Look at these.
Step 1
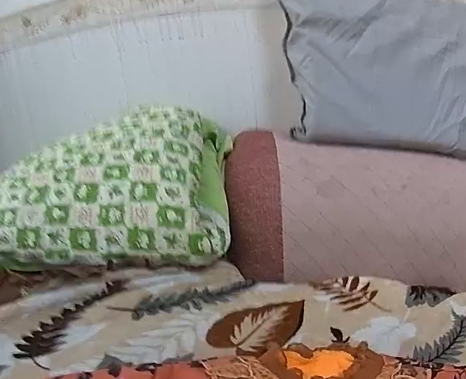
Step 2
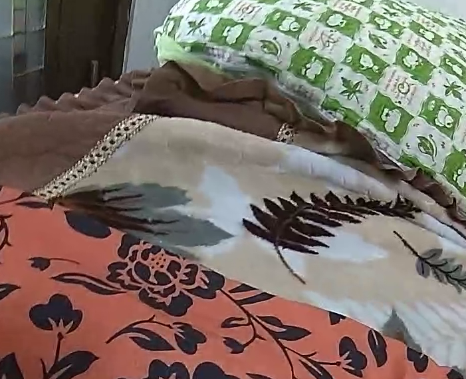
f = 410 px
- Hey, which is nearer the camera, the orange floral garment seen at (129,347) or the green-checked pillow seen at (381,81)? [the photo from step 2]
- The orange floral garment.
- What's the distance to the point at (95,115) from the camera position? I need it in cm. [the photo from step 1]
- 97.0 centimetres.
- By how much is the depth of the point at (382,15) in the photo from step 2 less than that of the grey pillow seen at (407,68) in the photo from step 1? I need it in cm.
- 31.2 centimetres.
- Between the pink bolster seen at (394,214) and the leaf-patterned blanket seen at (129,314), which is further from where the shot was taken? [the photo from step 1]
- The pink bolster.
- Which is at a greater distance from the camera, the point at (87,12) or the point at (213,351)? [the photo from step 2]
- The point at (87,12).
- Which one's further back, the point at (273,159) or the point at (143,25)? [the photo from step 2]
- The point at (143,25).
